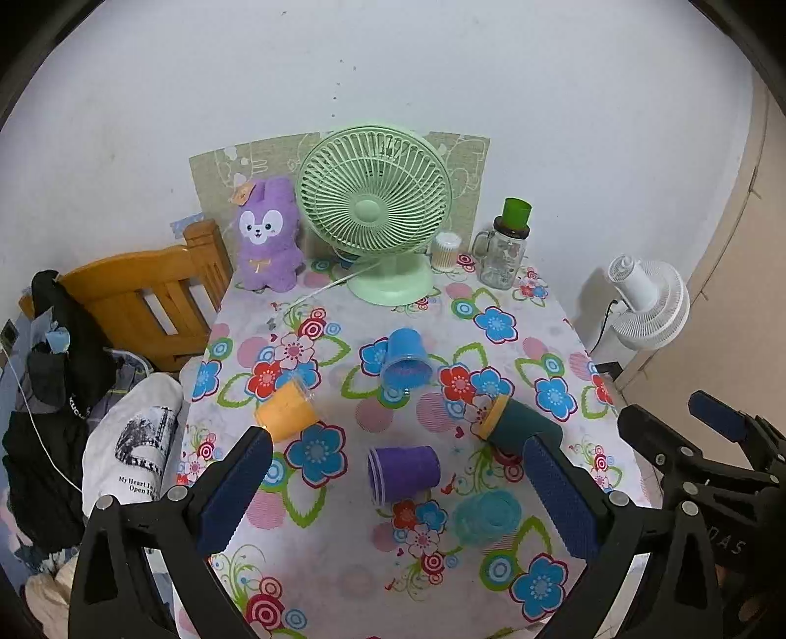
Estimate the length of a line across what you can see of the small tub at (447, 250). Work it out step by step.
Physical size ~ 9.0 cm
Edge pixels: (439, 272), (449, 231)
Size in the image = sqrt((449 - 439)**2 + (272 - 231)**2) = 42 px
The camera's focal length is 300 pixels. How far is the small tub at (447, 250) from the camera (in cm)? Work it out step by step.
Depth = focal length * physical size / size in the image = 300 * 9.0 / 42 = 64.3 cm
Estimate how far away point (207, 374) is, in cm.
44.1
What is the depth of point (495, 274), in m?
0.578
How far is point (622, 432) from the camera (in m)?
0.115
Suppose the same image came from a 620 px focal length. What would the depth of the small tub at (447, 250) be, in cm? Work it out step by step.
Depth = focal length * physical size / size in the image = 620 * 9.0 / 42 = 132.9 cm
